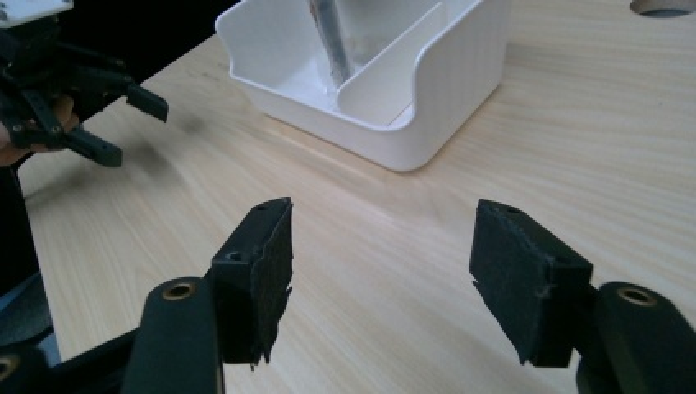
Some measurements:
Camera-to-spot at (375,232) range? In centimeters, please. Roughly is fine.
24 centimetres
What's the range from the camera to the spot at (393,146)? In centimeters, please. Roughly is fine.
23 centimetres
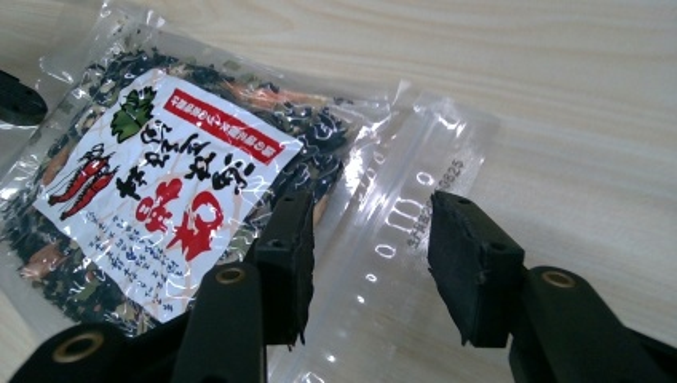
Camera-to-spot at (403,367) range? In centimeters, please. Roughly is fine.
13 centimetres
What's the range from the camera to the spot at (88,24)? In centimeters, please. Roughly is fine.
26 centimetres
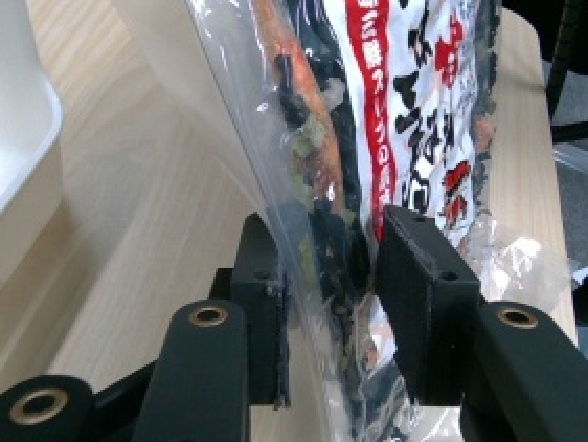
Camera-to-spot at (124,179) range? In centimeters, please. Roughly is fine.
21 centimetres
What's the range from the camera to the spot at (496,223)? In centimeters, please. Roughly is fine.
25 centimetres
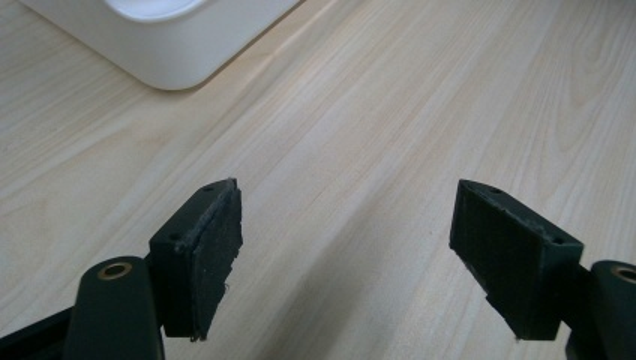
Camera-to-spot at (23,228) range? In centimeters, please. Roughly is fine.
13 centimetres
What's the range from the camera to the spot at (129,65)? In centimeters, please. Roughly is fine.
16 centimetres
